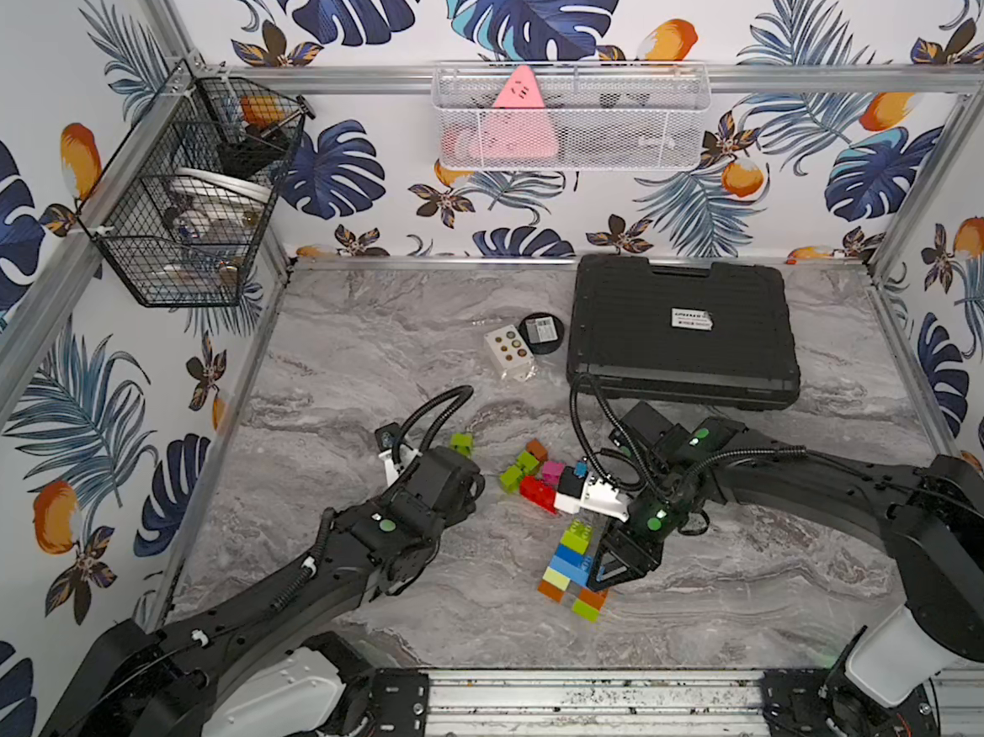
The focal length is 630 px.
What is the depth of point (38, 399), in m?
0.678
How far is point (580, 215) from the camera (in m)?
1.201
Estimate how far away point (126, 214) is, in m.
0.763
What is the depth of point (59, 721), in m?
0.427
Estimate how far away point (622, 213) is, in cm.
120.2
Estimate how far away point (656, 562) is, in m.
0.709
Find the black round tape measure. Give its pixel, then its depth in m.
(543, 331), 1.113 m
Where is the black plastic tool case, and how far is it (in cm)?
(715, 331), 105.2 cm
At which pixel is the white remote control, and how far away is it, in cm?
(507, 347), 106.9 cm
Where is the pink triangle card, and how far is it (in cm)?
(519, 120), 93.4 cm
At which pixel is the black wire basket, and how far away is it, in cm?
(182, 219), 85.0 cm
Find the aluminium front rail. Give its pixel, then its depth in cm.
(470, 708), 77.3 cm
